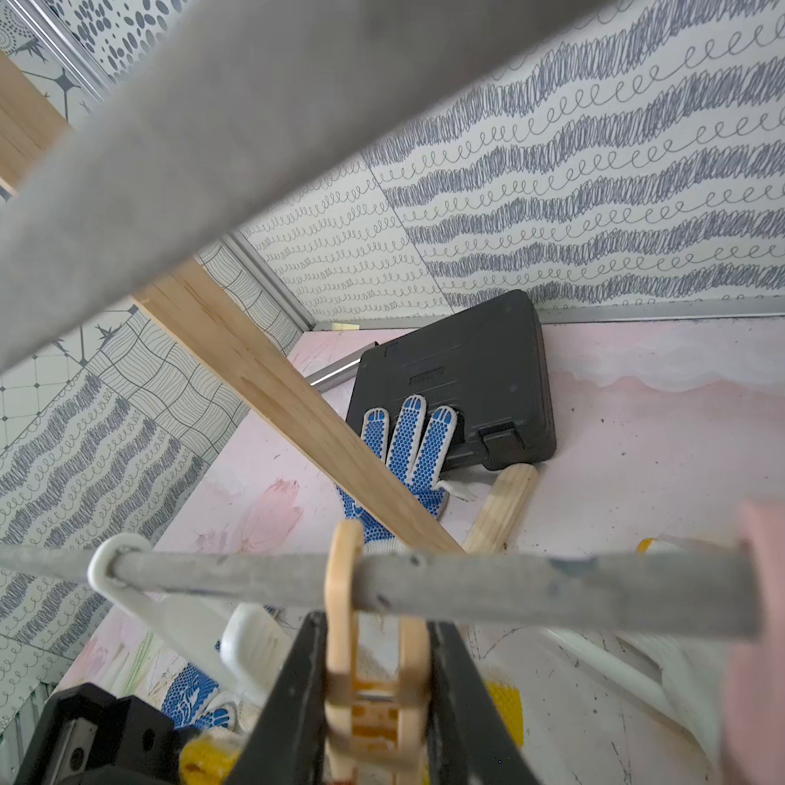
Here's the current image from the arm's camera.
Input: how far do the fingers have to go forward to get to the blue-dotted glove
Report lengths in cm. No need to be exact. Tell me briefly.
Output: About 31cm.
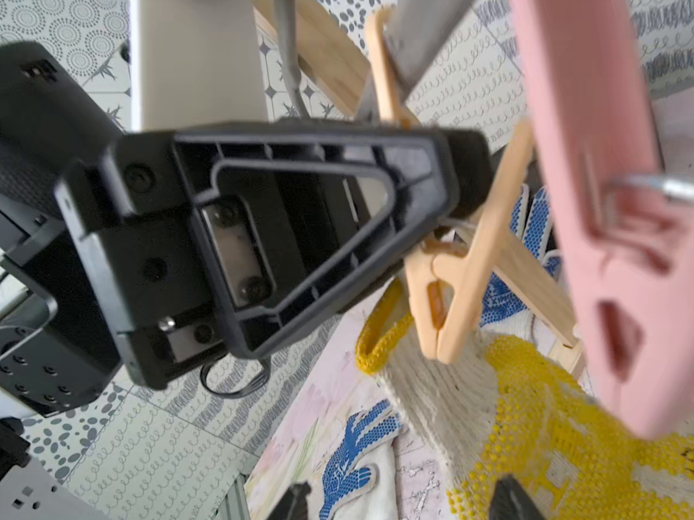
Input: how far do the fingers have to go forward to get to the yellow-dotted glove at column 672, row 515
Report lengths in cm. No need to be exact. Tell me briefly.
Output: About 5cm.
